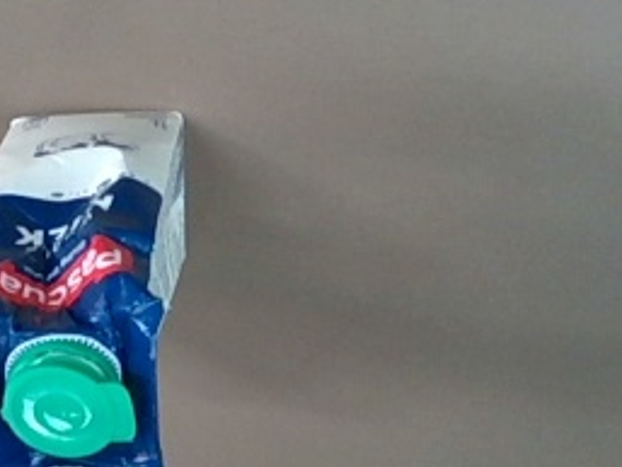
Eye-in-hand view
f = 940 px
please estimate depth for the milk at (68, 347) 23.4 centimeters
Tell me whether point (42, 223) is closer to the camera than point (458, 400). yes
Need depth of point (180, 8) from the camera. 38.9 centimeters
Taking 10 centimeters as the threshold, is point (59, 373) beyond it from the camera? yes
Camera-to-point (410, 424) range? 47.6 centimeters
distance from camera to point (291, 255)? 43.6 centimeters
